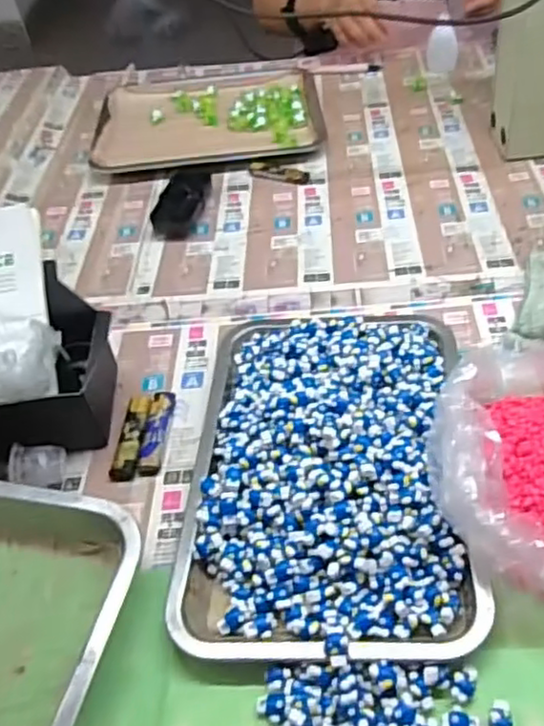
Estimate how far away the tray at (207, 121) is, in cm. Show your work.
Edges: (94, 133), (322, 111)
Physical span ~ 32.7 cm
Span in pixels = sqrt((322 - 94)**2 + (133 - 111)**2) = 229 px
Focal length ~ 660 px
Depth = focal length * physical span / span in pixels = 660 * 32.7 / 229 = 94.2 cm
